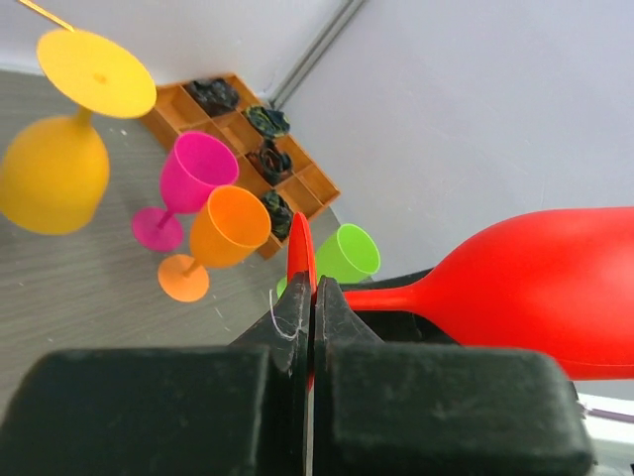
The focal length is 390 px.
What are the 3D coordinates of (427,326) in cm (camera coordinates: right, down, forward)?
(8.6, 6.8, 30.3)

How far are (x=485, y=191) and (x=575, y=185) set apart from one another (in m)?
0.140

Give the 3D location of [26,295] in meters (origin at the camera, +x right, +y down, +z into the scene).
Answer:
(-0.318, 0.060, 0.419)

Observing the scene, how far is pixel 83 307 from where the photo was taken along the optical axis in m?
0.449

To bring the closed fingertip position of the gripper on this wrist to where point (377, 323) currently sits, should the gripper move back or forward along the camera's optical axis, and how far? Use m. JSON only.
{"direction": "forward", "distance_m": 0.169}

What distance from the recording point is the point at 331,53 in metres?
0.867

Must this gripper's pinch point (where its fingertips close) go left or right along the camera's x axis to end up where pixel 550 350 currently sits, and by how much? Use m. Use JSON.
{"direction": "right", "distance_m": 0.091}

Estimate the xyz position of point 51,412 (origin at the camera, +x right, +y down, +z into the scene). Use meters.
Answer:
(-0.021, 0.014, 0.031)

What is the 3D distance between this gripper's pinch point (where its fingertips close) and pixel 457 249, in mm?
71

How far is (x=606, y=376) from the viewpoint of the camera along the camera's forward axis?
15.0 cm

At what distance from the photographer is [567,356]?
146 millimetres

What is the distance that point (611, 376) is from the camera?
15.0 centimetres

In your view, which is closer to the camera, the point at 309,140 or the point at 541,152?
the point at 541,152

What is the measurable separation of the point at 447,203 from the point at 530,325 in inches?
25.59

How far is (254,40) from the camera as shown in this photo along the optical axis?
2.545 ft

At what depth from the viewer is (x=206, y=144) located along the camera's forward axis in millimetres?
491

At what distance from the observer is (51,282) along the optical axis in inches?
17.35

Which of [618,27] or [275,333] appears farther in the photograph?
[618,27]

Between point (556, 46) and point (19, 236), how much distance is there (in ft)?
2.644

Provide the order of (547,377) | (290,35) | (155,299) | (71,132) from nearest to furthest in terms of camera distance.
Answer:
1. (547,377)
2. (71,132)
3. (155,299)
4. (290,35)

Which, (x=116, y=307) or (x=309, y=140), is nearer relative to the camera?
(x=116, y=307)

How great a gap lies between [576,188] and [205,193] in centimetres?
58.3

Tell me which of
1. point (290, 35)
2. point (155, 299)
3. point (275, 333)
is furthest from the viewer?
point (290, 35)

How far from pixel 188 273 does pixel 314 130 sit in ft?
1.714

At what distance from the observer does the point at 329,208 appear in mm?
874

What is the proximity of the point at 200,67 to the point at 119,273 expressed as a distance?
0.469 metres

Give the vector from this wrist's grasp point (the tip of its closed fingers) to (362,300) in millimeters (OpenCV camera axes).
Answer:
(21, 9, 13)
